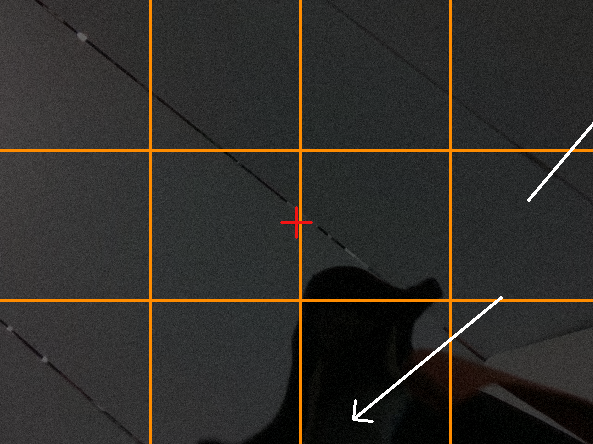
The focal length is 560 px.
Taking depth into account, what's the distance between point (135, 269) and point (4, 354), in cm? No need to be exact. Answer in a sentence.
The actual distance between point (135, 269) and point (4, 354) is close to 20 centimetres.
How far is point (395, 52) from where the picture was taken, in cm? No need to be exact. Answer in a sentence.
The depth at point (395, 52) is 54 centimetres.
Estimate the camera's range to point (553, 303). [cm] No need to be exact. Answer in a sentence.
The distance from the camera to point (553, 303) is 67 centimetres.
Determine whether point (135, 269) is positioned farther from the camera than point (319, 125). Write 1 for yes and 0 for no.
1
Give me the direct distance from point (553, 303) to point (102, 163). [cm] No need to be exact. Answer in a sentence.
Going straight from point (553, 303) to point (102, 163) covers 65 centimetres.
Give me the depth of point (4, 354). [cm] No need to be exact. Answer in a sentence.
In camera coordinates, point (4, 354) has a depth of 74 centimetres.
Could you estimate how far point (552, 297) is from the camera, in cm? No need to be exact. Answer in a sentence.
As far as I can tell, point (552, 297) is 66 centimetres from the camera.
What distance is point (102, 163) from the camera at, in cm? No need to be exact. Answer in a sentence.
The z-distance from the camera to point (102, 163) is 85 centimetres.
